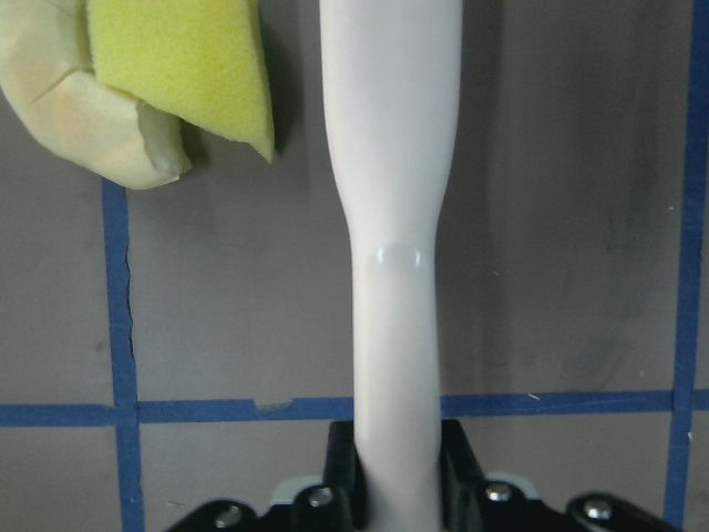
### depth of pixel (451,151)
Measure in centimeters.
16 centimeters

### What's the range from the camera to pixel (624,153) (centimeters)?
21 centimeters

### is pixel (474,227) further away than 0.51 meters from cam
nope

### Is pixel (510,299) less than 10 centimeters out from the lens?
nope

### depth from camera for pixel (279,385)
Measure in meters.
0.22 meters

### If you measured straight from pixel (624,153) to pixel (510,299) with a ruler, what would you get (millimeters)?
77 millimeters

